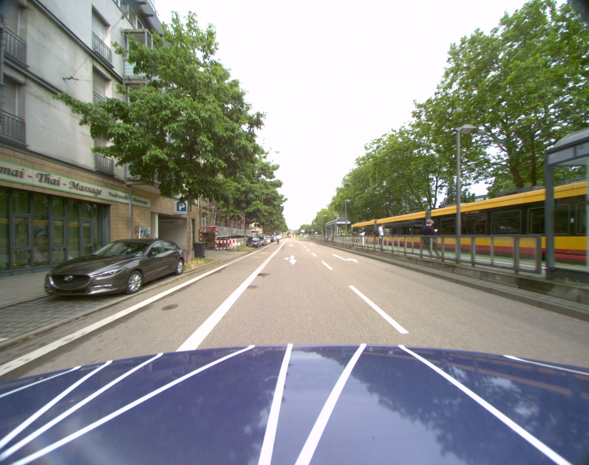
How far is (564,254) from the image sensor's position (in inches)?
353

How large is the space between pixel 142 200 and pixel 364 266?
1345cm

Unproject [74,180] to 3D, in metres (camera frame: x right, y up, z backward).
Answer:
(-9.25, 2.17, -8.94)

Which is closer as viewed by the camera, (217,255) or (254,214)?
(217,255)

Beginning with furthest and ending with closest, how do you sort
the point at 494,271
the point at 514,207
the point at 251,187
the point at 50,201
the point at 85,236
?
the point at 251,187 > the point at 514,207 > the point at 85,236 > the point at 50,201 > the point at 494,271

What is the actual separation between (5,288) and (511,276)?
13748 millimetres

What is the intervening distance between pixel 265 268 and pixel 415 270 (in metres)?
6.56

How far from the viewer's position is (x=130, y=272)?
18.3 ft

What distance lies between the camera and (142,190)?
12423 millimetres

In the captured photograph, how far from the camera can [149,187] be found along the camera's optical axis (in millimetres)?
11711

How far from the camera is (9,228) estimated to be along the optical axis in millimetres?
7030

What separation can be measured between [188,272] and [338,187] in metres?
55.7

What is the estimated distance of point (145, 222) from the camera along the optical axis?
1321 cm

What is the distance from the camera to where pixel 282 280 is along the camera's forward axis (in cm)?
792

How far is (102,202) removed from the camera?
33.5 feet

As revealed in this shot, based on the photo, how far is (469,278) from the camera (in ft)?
20.8

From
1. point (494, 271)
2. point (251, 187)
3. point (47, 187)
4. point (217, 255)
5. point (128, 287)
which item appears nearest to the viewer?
point (128, 287)

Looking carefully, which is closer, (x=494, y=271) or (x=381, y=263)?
(x=494, y=271)

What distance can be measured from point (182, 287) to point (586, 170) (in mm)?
10068

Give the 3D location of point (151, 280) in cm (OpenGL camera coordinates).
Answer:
(-517, -173, -765)

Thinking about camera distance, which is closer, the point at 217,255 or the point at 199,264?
the point at 199,264

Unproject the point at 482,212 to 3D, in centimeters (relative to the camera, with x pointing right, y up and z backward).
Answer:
(1088, 117, -1281)

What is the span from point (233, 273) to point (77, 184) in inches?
297
